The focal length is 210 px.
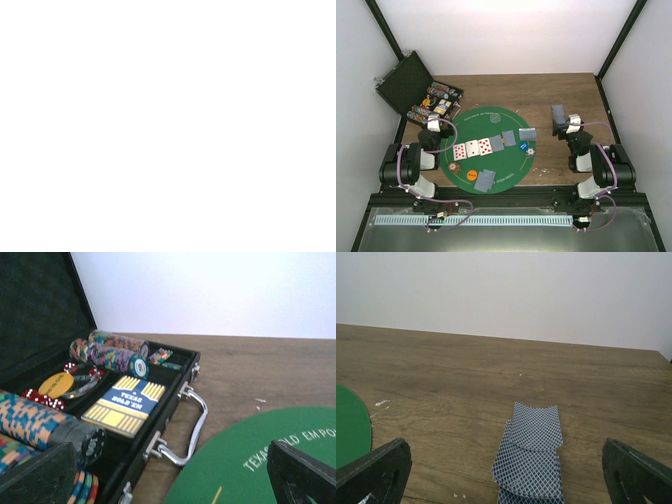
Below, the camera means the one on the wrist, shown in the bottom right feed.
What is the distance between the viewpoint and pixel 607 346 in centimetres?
48.6

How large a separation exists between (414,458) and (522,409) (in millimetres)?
147

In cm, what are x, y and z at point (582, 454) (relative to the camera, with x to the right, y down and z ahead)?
(8.9, 8.7, 23.0)

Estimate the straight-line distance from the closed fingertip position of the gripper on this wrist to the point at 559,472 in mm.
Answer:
123

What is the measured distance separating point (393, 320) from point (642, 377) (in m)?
0.600

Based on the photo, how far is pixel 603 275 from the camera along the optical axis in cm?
40.8

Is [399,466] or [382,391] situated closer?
[399,466]

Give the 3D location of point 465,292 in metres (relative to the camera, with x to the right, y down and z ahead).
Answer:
(-0.086, -0.199, 0.475)

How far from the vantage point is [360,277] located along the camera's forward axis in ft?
1.636

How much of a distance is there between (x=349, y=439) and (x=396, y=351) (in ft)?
0.802

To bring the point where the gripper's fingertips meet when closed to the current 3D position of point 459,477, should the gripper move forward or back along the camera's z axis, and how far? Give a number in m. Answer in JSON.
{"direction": "forward", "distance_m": 0.110}

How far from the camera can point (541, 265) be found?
0.418 metres

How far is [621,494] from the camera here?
8.0 centimetres

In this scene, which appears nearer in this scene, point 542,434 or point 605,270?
point 542,434

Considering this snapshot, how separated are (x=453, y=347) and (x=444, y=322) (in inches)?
4.05

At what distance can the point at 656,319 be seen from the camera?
43.6 centimetres

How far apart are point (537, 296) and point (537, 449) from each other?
34.9 centimetres

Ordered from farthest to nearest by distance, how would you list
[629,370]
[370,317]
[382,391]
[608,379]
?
[370,317] > [629,370] > [608,379] > [382,391]

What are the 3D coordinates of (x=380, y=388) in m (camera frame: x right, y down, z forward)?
(-0.196, 0.017, 0.327)

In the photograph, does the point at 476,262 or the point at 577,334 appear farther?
the point at 577,334

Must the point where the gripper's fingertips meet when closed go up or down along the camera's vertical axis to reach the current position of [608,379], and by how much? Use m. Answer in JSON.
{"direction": "up", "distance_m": 0.031}

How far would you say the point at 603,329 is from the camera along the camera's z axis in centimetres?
46.6

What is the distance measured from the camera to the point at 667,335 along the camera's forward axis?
0.450m

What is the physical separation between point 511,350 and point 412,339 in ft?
0.792

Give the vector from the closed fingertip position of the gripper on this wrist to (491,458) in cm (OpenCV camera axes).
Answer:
(-1.4, 5.4, 13.0)

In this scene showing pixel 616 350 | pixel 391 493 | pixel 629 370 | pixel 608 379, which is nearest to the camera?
pixel 391 493

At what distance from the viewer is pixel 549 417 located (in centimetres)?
26.9
